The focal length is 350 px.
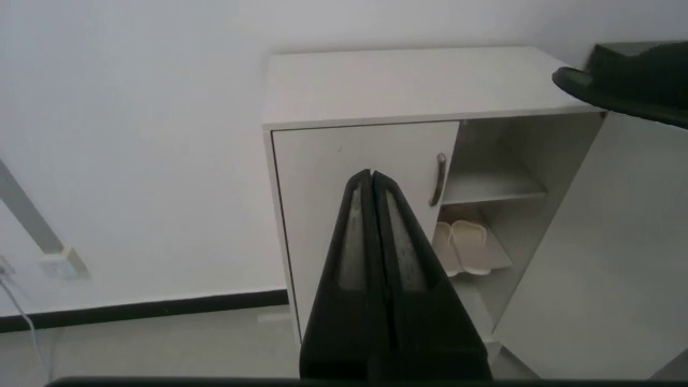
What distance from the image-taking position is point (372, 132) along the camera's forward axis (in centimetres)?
40.6

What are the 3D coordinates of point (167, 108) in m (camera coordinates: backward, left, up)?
(-0.628, 0.314, 0.159)

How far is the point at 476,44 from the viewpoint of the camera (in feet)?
2.07

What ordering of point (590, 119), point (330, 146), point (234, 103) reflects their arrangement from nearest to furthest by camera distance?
1. point (330, 146)
2. point (590, 119)
3. point (234, 103)

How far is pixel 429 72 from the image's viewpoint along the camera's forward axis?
0.52 metres

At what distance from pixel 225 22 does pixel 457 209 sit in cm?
63.7

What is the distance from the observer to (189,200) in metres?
0.76

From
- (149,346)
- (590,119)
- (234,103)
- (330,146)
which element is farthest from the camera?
(149,346)

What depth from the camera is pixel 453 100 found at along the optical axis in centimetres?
43.8

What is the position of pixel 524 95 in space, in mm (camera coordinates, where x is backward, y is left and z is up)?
(-457, -236, 132)

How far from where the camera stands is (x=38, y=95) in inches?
23.21

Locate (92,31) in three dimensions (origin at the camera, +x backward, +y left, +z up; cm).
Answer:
(-54.3, 38.6, 25.5)

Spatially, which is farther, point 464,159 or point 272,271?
point 272,271

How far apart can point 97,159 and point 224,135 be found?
24.9 cm

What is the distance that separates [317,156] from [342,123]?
4.9 cm

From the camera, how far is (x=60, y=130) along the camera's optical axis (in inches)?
24.79

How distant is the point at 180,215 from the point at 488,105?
2.170 feet

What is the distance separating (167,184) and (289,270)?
14.66 inches

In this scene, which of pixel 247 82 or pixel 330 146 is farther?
pixel 247 82

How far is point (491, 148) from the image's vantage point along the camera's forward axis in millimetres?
726

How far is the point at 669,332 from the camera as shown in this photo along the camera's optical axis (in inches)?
20.09

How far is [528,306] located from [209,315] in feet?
2.66
